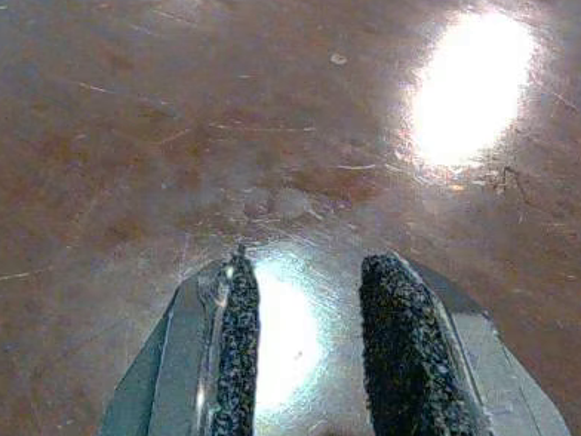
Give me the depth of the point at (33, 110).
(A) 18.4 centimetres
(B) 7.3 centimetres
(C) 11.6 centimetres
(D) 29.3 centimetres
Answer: A
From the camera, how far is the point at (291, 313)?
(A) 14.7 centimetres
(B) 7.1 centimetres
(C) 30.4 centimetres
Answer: A
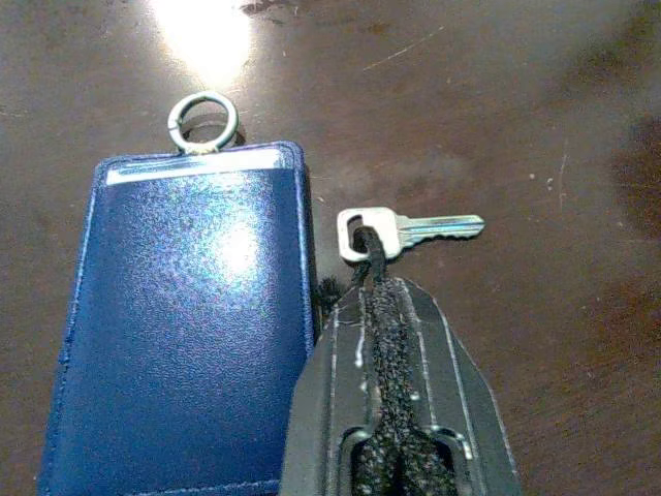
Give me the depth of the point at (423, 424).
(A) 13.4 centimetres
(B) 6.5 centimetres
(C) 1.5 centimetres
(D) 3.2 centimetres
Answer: B
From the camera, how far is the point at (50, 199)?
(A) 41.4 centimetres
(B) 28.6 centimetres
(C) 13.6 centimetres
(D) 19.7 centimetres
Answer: C
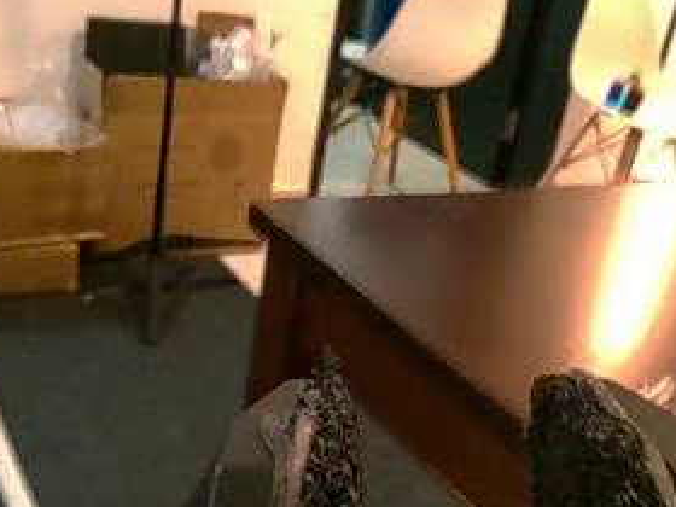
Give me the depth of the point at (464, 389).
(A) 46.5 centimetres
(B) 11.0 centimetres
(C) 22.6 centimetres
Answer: A
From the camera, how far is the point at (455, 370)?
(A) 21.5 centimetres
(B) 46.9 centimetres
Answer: B
